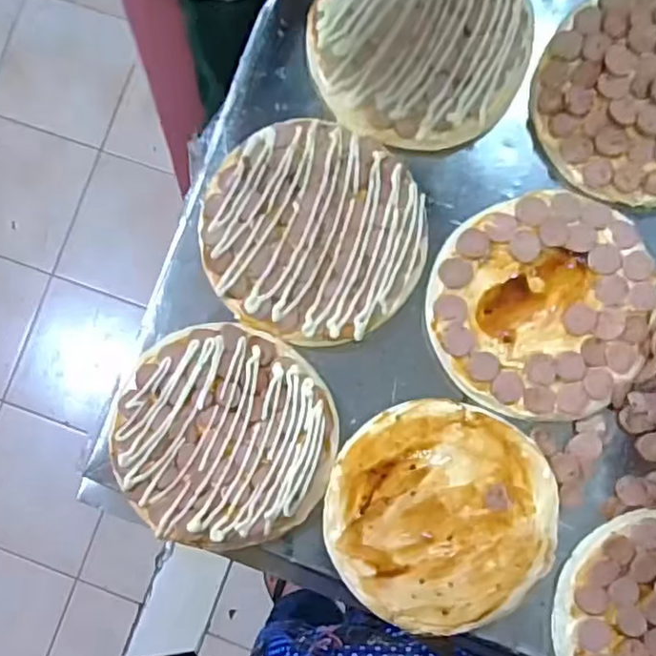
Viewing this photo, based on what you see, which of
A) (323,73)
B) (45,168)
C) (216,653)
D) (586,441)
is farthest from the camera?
(45,168)

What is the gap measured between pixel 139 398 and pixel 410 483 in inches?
9.92

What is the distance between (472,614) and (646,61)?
0.510m

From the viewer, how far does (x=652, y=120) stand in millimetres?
637

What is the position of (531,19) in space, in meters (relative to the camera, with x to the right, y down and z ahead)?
(0.183, -0.270, 0.671)

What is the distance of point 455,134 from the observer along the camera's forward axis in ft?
2.099

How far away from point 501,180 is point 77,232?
3.871ft

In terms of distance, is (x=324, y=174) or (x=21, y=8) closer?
(x=324, y=174)

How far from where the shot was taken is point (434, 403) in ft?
1.899

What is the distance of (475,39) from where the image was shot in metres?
0.657

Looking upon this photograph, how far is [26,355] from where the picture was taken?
1.498 meters

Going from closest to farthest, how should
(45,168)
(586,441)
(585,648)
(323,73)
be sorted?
(585,648) < (586,441) < (323,73) < (45,168)

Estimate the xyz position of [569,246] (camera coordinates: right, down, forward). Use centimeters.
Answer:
(21.3, -6.5, 61.5)

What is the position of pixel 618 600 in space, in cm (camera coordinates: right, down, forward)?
(24.6, 23.2, 52.7)

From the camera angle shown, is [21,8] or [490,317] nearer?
[490,317]

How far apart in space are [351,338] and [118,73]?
134.7 centimetres

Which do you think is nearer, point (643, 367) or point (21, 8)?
point (643, 367)

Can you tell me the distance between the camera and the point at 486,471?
56.3cm

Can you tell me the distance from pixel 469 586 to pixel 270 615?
0.846 m

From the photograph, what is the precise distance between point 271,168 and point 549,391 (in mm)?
316

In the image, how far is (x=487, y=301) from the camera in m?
0.598

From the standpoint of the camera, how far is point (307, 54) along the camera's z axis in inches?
26.39

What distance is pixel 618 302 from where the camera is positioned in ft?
1.965
